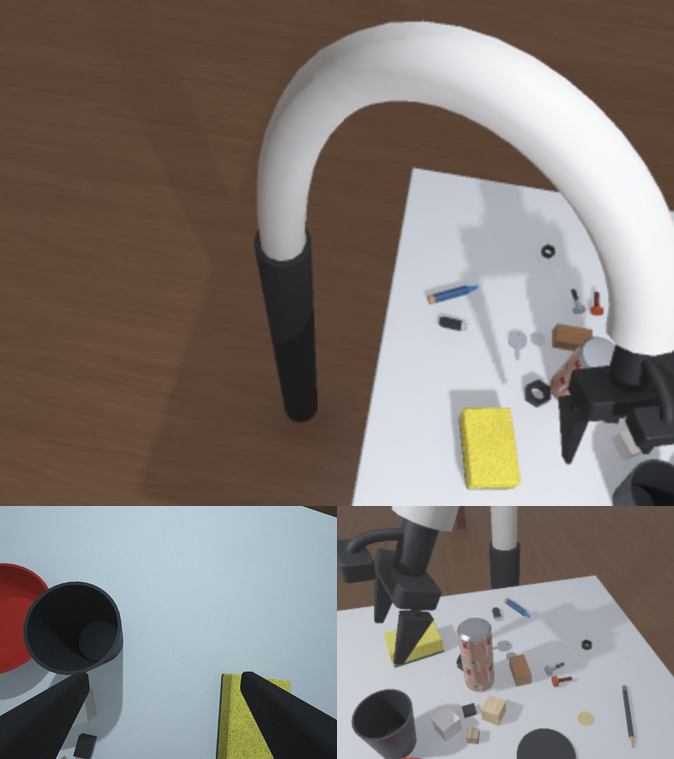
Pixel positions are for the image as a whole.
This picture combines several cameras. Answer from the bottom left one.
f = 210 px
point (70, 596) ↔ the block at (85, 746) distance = 16.1 cm.
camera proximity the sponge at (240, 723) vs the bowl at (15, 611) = The sponge.
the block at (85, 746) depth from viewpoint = 22.6 cm.
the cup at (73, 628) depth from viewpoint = 23.7 cm.
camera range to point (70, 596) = 19.5 cm.
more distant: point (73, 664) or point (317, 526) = Point (317, 526).
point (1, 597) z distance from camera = 25.5 cm.
